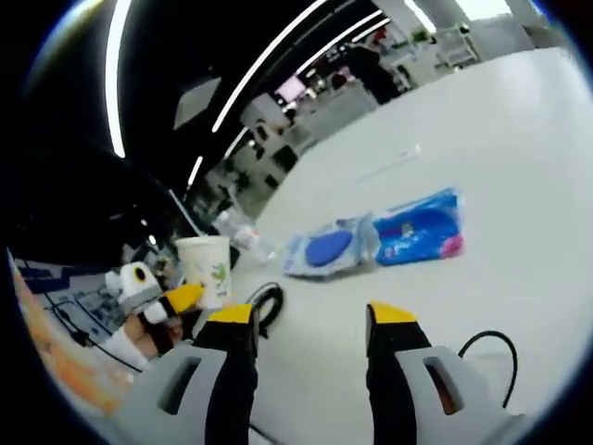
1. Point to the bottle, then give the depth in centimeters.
[237, 234], 47.3 cm
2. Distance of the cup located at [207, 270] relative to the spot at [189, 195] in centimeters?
527.2 cm.
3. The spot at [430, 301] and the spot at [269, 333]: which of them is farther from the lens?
The spot at [269, 333].
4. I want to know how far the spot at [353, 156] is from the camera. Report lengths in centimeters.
60.6 cm.
